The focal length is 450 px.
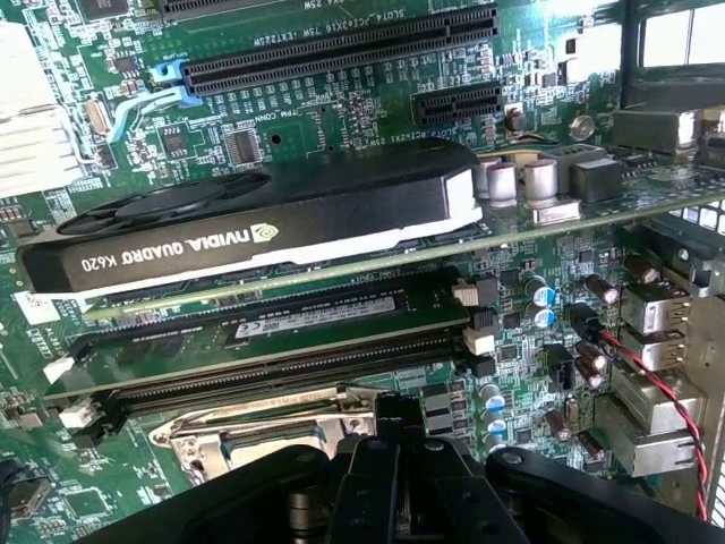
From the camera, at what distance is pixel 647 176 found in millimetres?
98

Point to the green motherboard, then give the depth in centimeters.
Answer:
(339, 115), 13.9 centimeters

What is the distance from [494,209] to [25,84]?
0.13 m

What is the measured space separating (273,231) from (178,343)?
8.8cm

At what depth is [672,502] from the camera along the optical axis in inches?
7.53

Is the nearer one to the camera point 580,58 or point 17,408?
point 580,58

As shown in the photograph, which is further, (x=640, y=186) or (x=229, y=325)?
(x=229, y=325)

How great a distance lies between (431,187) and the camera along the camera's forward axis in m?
0.08

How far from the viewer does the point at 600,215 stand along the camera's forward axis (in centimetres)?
8.1

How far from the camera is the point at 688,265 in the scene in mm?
155

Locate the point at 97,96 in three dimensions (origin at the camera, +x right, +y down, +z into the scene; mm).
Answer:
(-79, -54, 132)

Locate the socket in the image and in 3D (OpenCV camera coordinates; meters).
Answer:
(271, 424), at (-0.037, 0.059, 0.179)

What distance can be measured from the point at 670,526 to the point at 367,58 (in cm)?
12.4

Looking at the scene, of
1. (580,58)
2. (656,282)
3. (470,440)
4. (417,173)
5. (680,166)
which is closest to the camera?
(417,173)

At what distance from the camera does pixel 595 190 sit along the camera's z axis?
0.09m

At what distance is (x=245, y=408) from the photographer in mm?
180

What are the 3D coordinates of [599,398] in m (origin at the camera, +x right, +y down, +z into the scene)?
(0.102, 0.052, 0.190)

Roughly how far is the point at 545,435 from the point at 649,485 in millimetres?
56

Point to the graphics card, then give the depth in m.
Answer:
[259, 221], 0.079 m

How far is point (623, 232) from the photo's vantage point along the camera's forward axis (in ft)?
0.53
